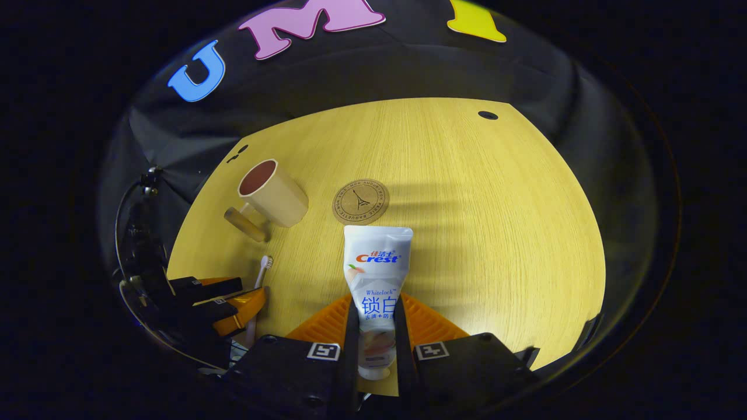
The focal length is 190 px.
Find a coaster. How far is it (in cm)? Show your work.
Position in the image: (362, 197)
Edges: (332, 202), (388, 202)
Size in pixels = 388 - 332 = 56 px
Real size ≈ 8.8 cm
Distance = focal length * real size / size in pixels = 190 * 8.8 / 56 = 29.9 cm
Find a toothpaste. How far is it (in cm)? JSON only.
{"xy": [377, 244], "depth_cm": 12.8}
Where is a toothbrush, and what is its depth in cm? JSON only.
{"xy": [265, 263], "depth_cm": 24.4}
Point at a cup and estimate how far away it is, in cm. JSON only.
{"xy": [271, 193], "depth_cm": 22.6}
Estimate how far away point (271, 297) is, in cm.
22.5
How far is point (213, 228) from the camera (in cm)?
35.5
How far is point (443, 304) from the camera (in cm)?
17.5
